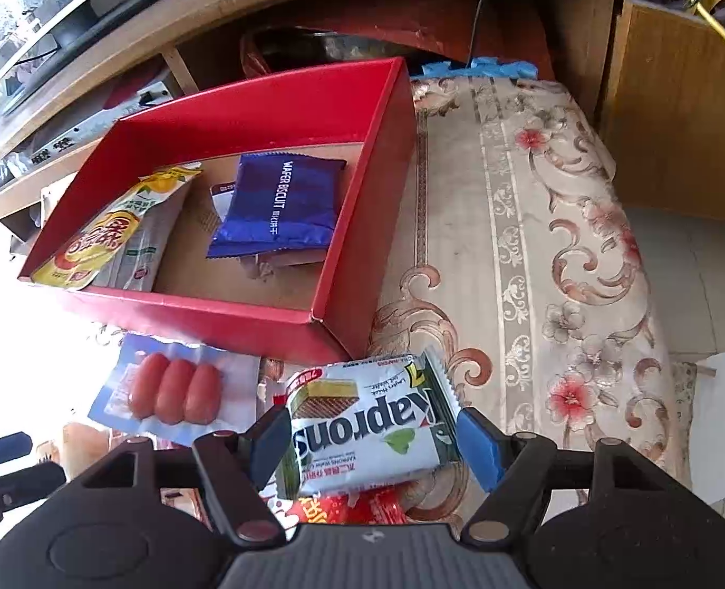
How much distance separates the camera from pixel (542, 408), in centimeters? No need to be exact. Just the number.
17
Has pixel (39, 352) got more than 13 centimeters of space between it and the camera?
Yes.
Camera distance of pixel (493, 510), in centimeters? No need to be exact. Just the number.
6
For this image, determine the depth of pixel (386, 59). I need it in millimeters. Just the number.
221
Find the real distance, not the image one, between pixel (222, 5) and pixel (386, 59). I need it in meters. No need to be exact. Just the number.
0.15
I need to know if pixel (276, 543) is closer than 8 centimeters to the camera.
Yes.
